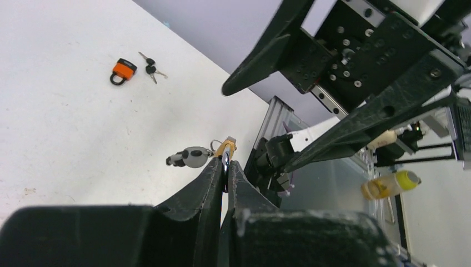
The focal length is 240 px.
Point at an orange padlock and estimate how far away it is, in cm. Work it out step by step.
Position in the image: (125, 69)
Edge pixels: (115, 84), (129, 61)
Apparent size = √((129 − 115)² + (84 − 61)²) = 27 px
Actual size ≈ 6.7 cm
Distance from the camera = focal length × actual size / apparent size = 240 × 6.7 / 27 = 59.6 cm
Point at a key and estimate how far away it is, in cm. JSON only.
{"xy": [149, 60], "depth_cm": 66.0}
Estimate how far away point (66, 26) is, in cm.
58.7
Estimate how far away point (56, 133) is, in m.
0.468
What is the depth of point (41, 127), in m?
0.460
